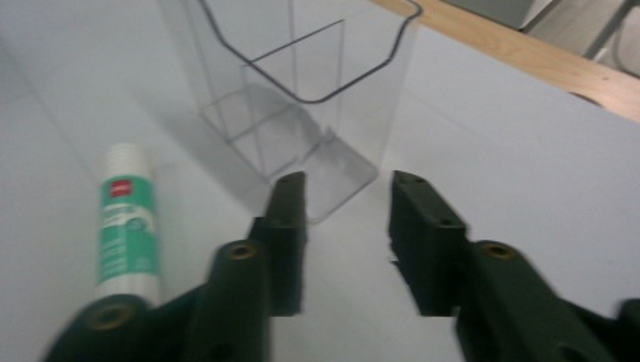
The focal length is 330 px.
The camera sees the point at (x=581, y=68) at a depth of 30.2 centimeters.
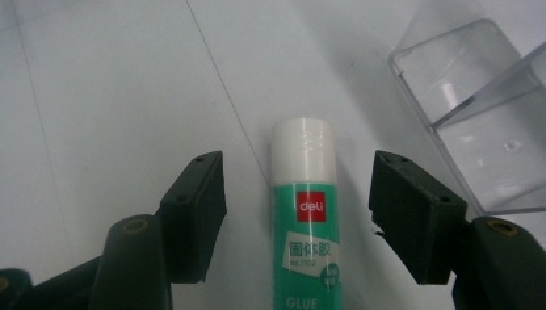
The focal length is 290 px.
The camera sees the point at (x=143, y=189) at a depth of 12.8 centimeters.
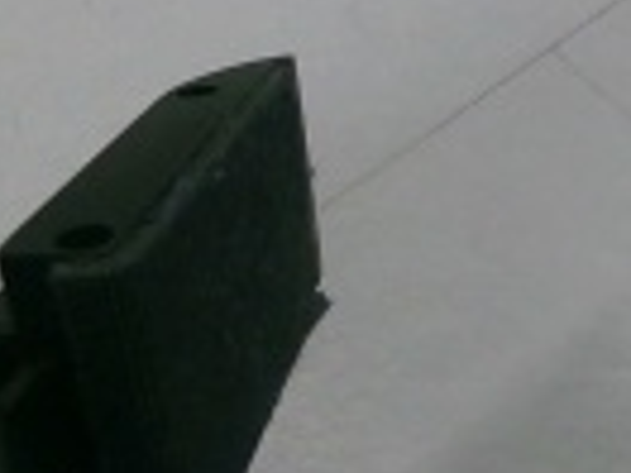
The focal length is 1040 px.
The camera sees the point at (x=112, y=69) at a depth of 18.2 centimeters.
